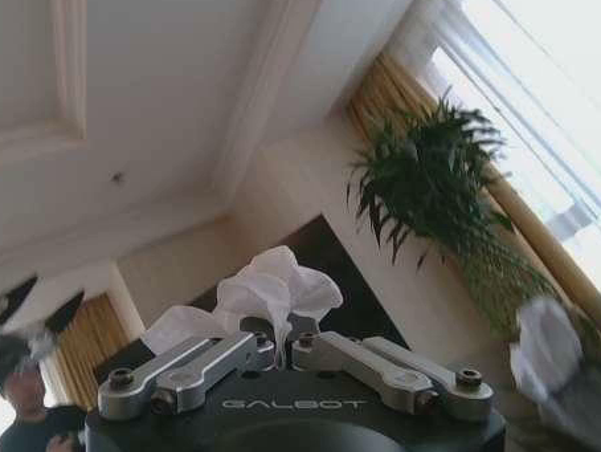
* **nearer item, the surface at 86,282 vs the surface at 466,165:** The surface at 466,165.
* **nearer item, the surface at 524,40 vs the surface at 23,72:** The surface at 23,72.
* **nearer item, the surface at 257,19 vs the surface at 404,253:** The surface at 257,19.
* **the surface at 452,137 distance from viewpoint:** 2.19 m.
